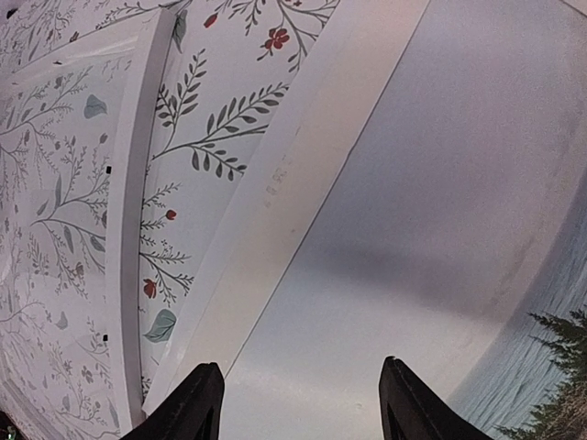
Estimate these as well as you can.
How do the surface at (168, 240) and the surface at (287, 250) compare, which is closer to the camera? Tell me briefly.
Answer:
The surface at (287, 250) is closest.
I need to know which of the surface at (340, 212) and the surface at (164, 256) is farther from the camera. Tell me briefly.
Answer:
The surface at (164, 256) is further.
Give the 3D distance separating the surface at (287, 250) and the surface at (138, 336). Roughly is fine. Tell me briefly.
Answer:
Approximately 0.12 m.
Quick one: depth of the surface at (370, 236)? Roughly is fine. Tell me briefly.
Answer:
0.12 m.
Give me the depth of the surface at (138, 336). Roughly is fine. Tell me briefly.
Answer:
Its depth is about 0.17 m.
